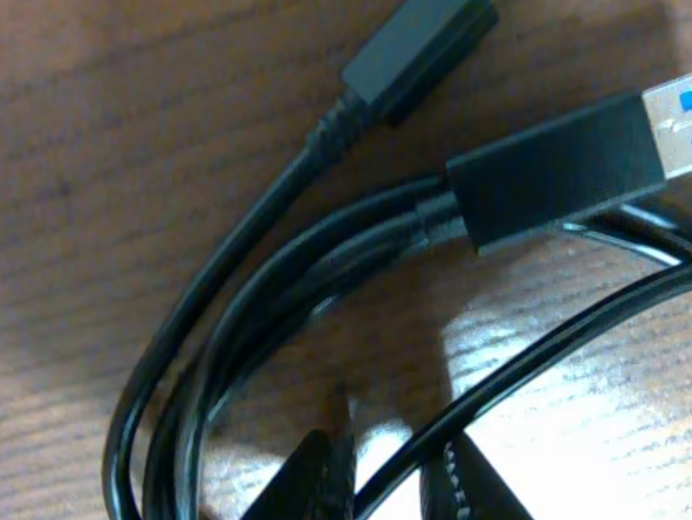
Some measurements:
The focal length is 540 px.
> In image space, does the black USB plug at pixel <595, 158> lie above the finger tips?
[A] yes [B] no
A
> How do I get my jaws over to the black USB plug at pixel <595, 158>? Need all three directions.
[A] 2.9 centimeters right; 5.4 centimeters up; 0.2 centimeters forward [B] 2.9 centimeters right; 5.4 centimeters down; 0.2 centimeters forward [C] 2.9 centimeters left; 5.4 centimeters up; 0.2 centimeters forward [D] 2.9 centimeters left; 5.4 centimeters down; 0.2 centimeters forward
A
